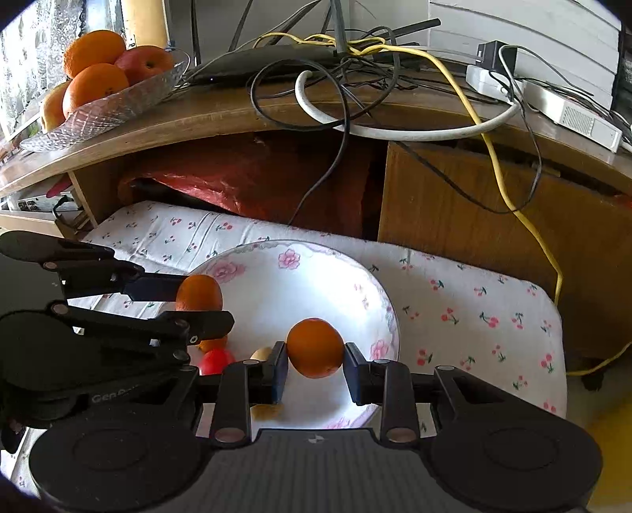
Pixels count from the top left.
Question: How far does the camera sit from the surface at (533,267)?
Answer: 23.2 cm

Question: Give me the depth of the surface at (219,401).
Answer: 7.0 cm

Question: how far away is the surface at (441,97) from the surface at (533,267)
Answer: 18.5 cm

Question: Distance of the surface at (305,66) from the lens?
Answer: 25.6 cm

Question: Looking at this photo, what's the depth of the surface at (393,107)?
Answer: 18.3 cm

